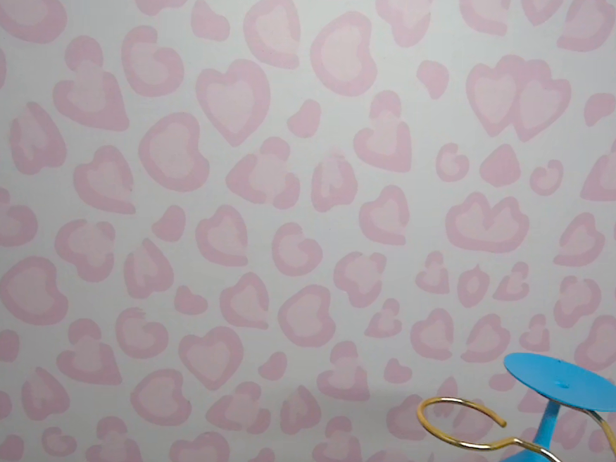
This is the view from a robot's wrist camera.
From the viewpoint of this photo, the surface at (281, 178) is 518 mm away.
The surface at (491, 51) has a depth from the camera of 531 mm.
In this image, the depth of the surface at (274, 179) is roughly 517 mm.
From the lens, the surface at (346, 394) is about 573 mm away.
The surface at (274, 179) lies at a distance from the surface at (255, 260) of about 86 mm.
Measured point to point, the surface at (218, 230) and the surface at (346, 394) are 246 mm apart.
